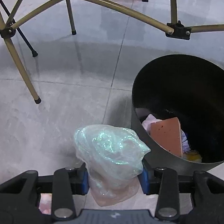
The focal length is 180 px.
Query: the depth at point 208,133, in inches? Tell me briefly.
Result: Estimated at 15.1 in.
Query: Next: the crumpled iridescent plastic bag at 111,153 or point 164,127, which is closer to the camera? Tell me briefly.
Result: Looks like the crumpled iridescent plastic bag at 111,153.
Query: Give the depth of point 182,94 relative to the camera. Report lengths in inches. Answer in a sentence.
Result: That's 15.8 in.
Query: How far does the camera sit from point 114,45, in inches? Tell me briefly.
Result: 29.6 in from the camera.
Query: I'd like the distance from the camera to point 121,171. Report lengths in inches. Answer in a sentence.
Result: It's roughly 4.6 in from the lens.
